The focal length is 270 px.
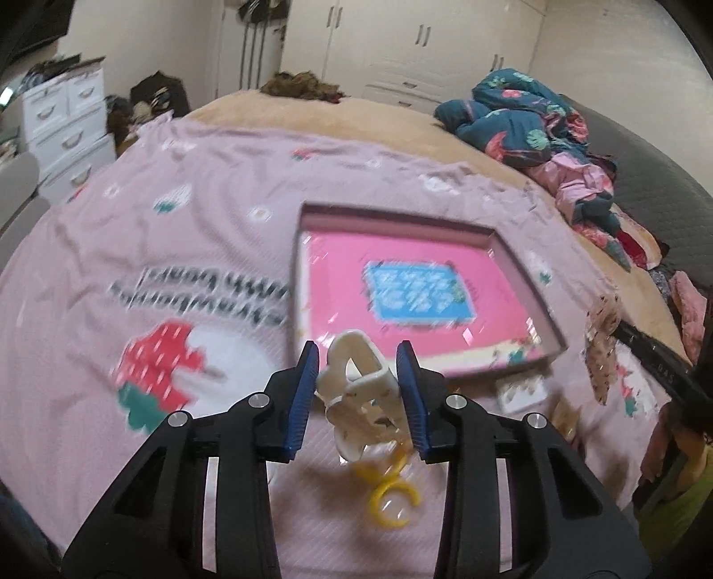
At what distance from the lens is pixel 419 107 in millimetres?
2200

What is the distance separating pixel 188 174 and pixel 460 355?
486 millimetres

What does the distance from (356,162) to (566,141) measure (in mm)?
1057

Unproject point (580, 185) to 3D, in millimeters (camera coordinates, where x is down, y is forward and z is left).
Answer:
(-339, 667, -778)

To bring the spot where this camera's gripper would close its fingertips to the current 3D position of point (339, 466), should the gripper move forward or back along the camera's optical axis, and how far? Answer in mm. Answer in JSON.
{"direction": "forward", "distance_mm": 36}

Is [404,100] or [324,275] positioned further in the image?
[404,100]

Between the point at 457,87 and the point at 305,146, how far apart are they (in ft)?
7.997

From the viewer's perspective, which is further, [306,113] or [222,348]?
[306,113]

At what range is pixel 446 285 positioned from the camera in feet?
1.068

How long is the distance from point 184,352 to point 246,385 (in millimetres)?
63

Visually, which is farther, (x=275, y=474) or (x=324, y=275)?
(x=324, y=275)

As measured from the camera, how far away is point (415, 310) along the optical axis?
29.0 cm

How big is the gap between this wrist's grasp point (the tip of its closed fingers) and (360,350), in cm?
1.2

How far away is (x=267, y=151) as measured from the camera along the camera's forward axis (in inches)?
18.60

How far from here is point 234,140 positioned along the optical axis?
0.505m

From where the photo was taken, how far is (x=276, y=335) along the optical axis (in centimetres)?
23.9

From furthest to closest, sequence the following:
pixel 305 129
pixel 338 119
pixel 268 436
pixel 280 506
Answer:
pixel 338 119 > pixel 305 129 > pixel 280 506 > pixel 268 436

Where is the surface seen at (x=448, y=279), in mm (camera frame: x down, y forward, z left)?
(-6, 335, -117)

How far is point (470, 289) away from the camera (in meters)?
0.332

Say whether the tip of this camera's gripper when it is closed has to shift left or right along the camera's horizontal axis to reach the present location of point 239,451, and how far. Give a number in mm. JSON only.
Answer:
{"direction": "left", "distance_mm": 28}

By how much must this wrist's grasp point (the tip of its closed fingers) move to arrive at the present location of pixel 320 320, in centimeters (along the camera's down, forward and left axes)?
(0.0, 12.9, 3.4)

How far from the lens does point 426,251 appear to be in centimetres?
37.0

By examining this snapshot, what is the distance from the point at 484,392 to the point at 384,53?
105.47 inches

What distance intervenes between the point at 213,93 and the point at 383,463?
3.627 meters

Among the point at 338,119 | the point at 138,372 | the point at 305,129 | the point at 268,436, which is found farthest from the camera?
the point at 338,119

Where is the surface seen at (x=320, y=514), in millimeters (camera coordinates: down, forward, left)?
(158, 137, 25)

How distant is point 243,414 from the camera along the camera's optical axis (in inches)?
2.63
